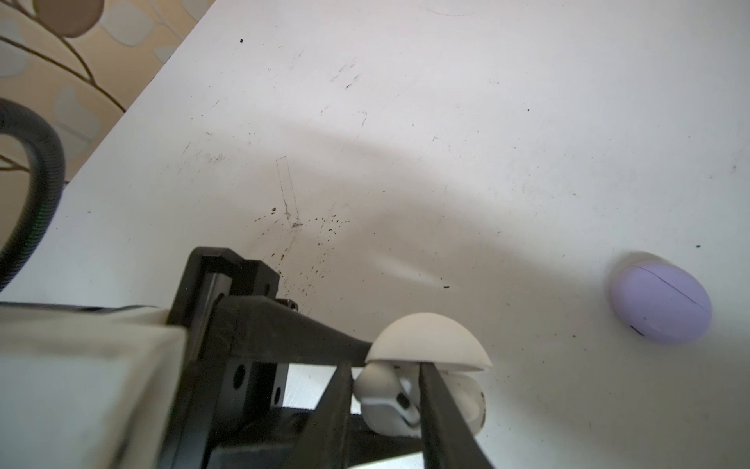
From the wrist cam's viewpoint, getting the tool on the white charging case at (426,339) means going up.
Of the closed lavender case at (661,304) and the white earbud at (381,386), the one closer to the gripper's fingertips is the white earbud.
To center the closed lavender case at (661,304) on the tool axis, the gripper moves 18.0 cm to the right and 2.8 cm down.
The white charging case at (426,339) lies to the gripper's right.
